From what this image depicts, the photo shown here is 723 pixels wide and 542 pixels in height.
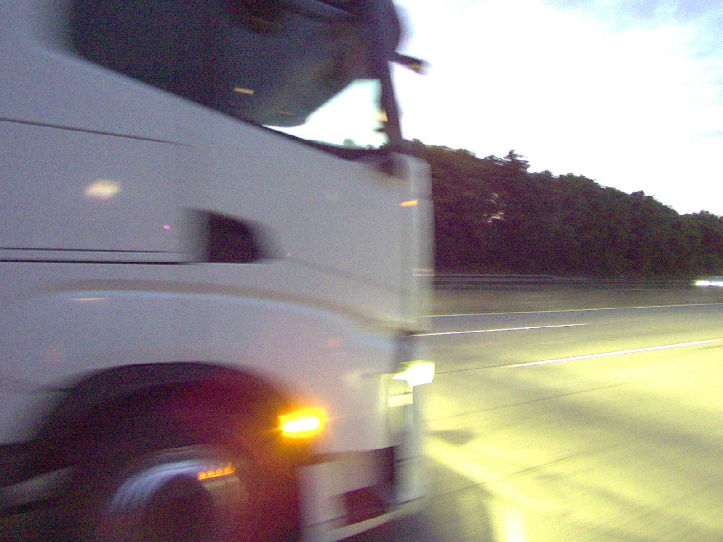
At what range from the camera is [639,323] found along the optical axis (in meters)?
13.7

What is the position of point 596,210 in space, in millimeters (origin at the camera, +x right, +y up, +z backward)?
(31631, 7826, -58322)

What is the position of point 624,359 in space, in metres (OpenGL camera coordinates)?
(4.76, -1.54, -7.81)

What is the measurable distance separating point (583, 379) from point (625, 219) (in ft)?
222

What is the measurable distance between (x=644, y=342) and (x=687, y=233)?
251 feet

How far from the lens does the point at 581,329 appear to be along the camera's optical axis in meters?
12.3

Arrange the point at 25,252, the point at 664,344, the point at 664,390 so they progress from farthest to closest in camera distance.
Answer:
the point at 664,344
the point at 664,390
the point at 25,252

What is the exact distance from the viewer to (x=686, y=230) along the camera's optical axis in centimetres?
7104

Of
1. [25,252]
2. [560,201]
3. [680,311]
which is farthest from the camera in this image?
[560,201]

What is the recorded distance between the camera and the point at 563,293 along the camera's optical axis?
19575 mm

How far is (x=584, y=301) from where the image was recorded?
20188mm

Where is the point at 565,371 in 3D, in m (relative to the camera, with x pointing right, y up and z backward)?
(3.16, -1.50, -6.71)

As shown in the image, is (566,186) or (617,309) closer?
(617,309)

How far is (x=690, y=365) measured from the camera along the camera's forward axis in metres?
7.39

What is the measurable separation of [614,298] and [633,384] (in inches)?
698

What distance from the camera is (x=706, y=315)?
16.9m

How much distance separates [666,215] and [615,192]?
8.96 m

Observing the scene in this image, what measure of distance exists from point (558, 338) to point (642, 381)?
14.0 feet

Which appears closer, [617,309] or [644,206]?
[617,309]

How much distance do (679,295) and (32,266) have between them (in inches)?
1179

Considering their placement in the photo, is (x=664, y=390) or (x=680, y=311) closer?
(x=664, y=390)

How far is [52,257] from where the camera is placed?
1689mm

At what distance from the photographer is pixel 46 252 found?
169 centimetres
